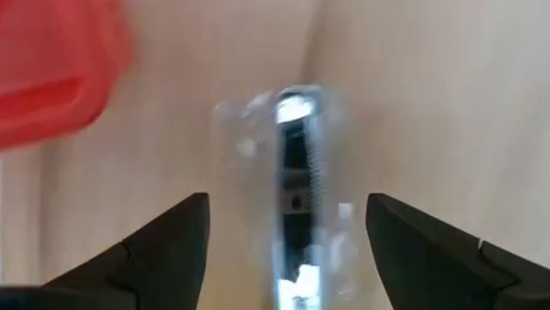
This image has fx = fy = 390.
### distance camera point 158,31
11.0cm

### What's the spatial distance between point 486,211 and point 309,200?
5.5cm

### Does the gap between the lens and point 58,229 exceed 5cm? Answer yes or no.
yes

